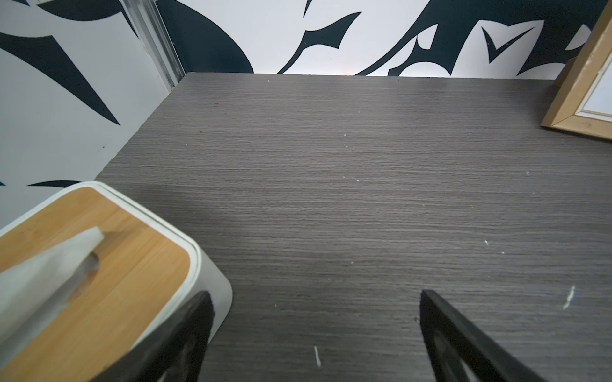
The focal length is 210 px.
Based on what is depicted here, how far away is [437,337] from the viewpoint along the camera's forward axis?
0.076m

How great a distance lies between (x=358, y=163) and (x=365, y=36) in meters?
0.262

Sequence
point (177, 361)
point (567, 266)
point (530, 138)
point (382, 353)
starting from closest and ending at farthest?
point (177, 361) → point (382, 353) → point (567, 266) → point (530, 138)

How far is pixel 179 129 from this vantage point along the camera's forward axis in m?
0.288

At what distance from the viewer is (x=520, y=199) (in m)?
0.212

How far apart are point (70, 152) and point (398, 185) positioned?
404 mm

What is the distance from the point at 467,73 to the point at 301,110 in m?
0.341

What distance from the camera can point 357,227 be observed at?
194mm

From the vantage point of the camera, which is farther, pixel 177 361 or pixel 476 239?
pixel 476 239

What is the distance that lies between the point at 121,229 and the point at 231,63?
38.6 cm

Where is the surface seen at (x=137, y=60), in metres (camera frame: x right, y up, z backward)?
(-0.303, 0.196, -0.368)

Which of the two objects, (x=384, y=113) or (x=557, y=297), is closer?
(x=557, y=297)

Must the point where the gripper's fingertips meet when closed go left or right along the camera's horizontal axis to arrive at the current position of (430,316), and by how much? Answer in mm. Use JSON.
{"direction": "right", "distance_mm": 45}

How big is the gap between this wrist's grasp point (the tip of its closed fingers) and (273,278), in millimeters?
80

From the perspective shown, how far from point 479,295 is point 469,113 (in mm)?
248

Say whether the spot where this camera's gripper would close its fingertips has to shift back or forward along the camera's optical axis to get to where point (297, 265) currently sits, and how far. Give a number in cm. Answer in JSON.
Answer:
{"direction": "forward", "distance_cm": 7.8}

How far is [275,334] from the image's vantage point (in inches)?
5.67

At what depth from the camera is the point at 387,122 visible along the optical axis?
29.6 cm

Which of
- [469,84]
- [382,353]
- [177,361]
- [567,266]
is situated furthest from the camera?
[469,84]

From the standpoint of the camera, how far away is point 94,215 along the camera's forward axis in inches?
5.20

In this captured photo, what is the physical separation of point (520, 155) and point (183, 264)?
1.140 ft

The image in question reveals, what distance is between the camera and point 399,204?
209mm

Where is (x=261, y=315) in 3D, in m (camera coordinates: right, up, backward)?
(-0.036, -0.088, -0.150)

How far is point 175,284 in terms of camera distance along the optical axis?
0.107 m

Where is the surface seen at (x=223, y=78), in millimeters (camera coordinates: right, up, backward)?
(-160, 173, -380)

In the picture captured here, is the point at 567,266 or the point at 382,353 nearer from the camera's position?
the point at 382,353

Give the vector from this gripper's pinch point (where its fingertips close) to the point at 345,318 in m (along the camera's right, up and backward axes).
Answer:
(0.023, -0.038, -0.055)
